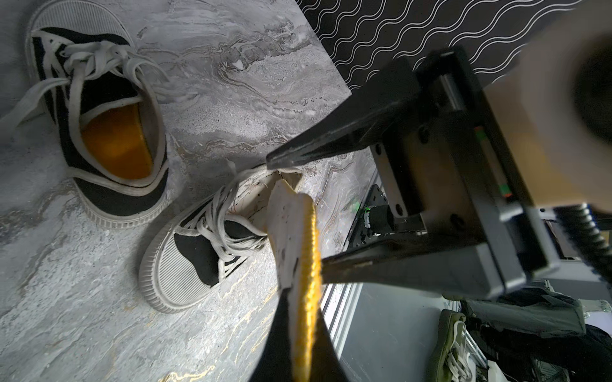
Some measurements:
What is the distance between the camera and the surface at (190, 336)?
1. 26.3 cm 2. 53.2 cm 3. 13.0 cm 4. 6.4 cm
1. 26.3 cm
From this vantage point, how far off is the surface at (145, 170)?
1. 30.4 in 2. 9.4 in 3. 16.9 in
2. 9.4 in
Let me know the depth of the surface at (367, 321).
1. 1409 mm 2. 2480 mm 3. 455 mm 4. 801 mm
3. 455 mm
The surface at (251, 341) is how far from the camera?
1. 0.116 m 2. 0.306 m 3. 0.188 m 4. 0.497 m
2. 0.306 m
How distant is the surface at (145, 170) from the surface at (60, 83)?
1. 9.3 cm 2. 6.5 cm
1. 9.3 cm
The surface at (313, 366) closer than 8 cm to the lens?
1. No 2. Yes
2. Yes
